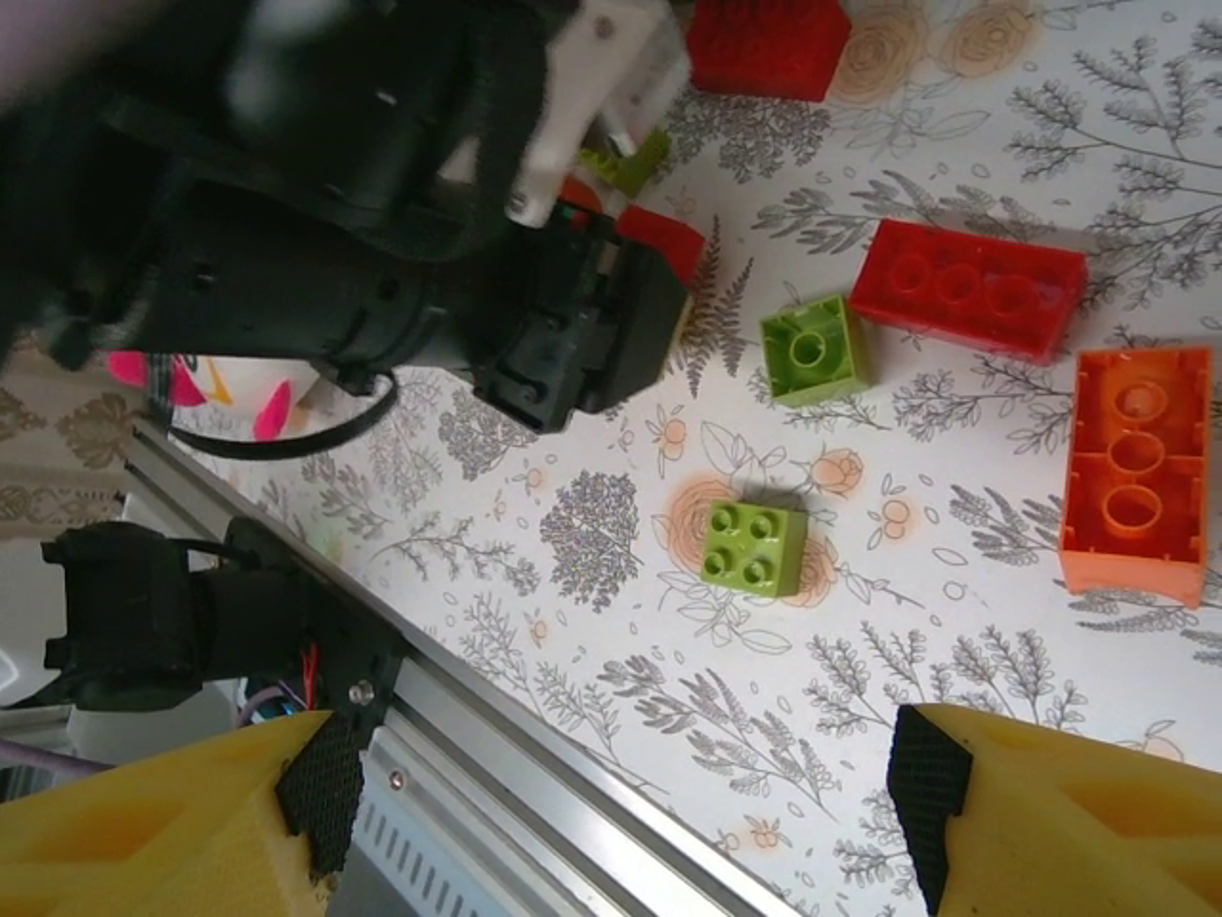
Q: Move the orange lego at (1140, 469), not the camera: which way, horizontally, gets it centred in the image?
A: Left.
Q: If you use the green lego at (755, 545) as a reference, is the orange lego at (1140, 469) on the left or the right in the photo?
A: Right.
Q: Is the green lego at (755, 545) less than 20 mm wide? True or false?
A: False.
